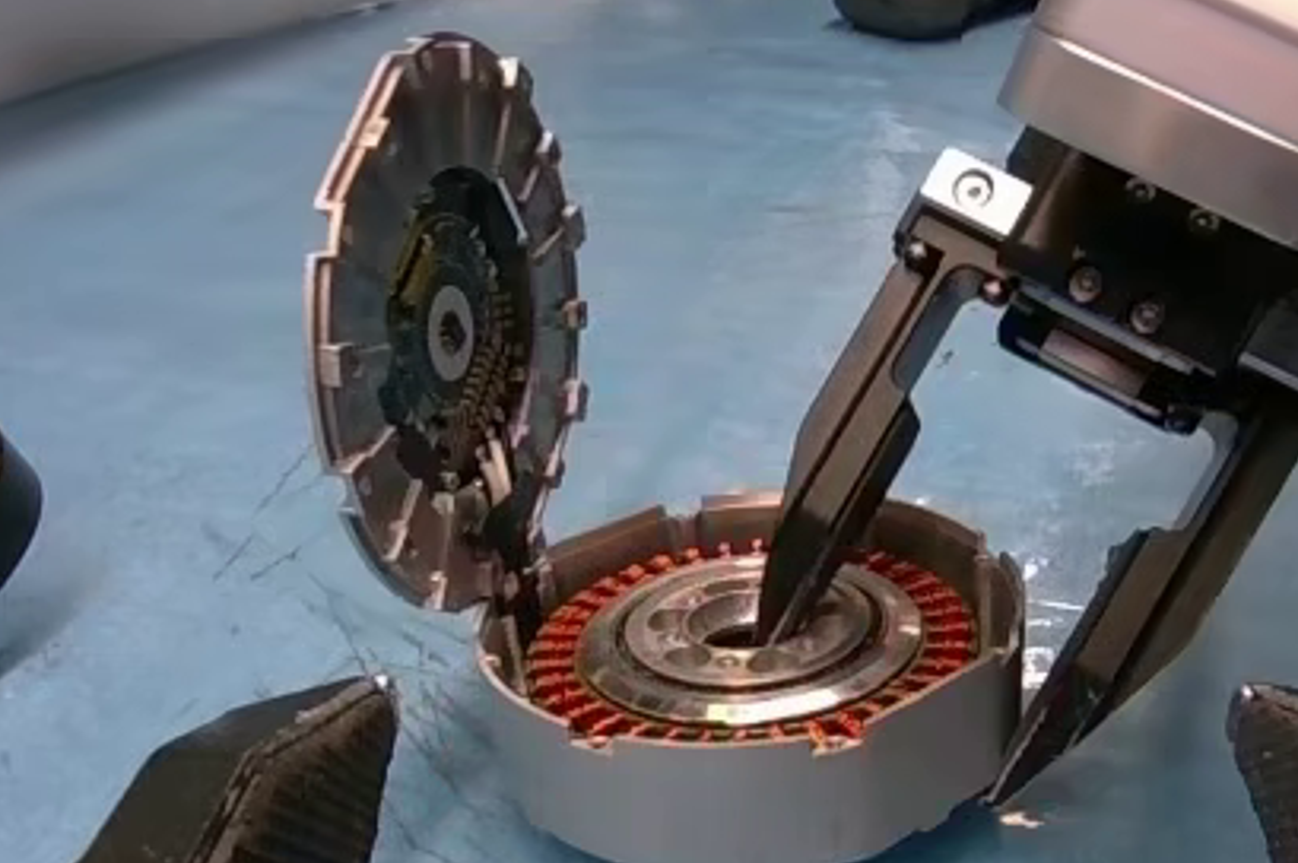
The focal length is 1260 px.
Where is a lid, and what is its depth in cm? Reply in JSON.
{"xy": [442, 296], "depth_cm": 18.1}
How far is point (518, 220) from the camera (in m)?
0.193
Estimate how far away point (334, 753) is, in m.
0.090
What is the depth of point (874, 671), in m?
0.202
